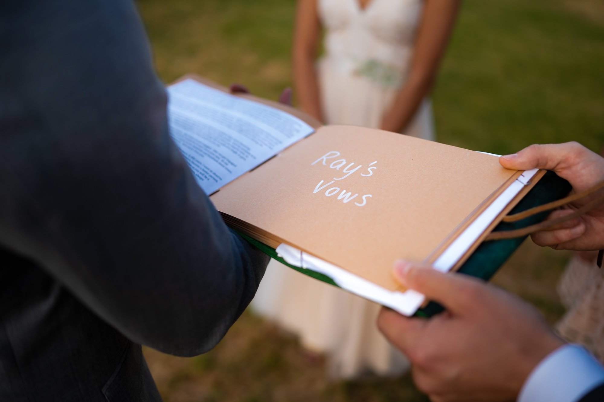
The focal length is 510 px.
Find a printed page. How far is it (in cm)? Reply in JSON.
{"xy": [226, 132], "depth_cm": 49.8}
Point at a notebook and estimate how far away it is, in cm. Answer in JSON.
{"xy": [340, 190], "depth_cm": 39.1}
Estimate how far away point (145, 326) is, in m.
0.300
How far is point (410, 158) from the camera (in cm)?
41.3
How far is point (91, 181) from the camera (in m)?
0.261
